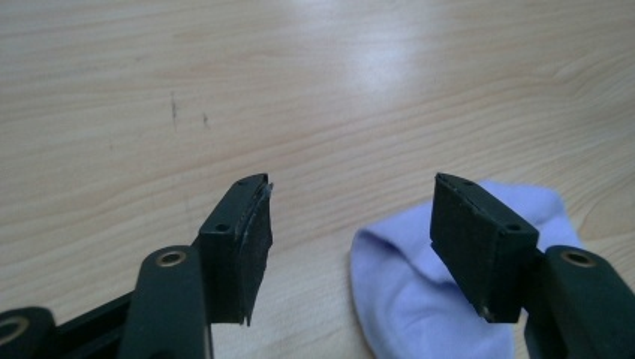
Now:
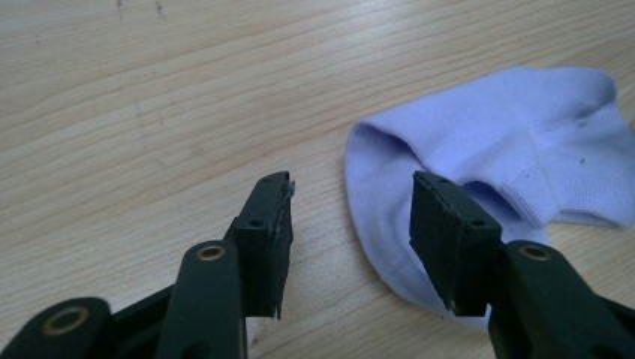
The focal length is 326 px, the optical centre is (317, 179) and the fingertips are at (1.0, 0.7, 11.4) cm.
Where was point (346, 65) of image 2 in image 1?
[353, 172]
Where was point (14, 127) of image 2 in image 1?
[91, 218]
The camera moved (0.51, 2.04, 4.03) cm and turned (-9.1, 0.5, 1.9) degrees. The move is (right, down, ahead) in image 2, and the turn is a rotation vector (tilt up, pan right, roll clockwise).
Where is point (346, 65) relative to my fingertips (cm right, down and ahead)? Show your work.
Same point in image 1: (353, 172)
Lens distortion: small
Without the rotation = (353, 172) rotated by (9.1, -0.5, -1.9) degrees = (350, 118)
Shift in y = 118 - 65 = 53 px
Pixels from centre = 118 - 179 = -61 px
Depth = (focal length · move down - pixels from centre · move ahead) / shift = (326 · 2.04 - (-61) · 4.03) / 53 = (665.04 - (-245.83)) / 53 = 910.87 / 53 = 17.2 cm
Right of the camera = (x - centre x) · depth / focal length = (346 - 317) · 17.2 / 326 = 1.5 cm
Down from the camera = (y - centre y) · depth / focal length = (65 - 179) · 17.2 / 326 = -6.0 cm
Offset = (right, down, depth) - fingertips = (1.5, -6.0, 17.2) - (1.0, 0.7, 11.4) = (0.5, -6.7, 5.8) cm
Would the fingertips close on that exact spot? no
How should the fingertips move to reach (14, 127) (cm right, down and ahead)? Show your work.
Same point in image 1: (91, 218)
Lens distortion: small
Without the rotation = (91, 218) rotated by (9.1, -0.5, -1.9) degrees = (89, 174)
Shift in x = 89 - 14 = 75 px
Pixels from centre = 89 - 317 = -228 px
Depth = (focal length · move right - pixels from centre · move ahead) / shift = (326 · 0.51 - (-228) · 4.03) / 75 = (166.26 - (-918.84)) / 75 = 1085.1 / 75 = 14.5 cm
Right of the camera = (x - centre x) · depth / focal length = (14 - 317) · 14.5 / 326 = -13.5 cm
Down from the camera = (y - centre y) · depth / focal length = (127 - 179) · 14.5 / 326 = -2.3 cm
Offset = (right, down, depth) - fingertips = (-13.5, -2.3, 14.5) - (1.0, 0.7, 11.4) = (-14.5, -3.0, 3.1) cm
Would the fingertips close on that exact spot? no
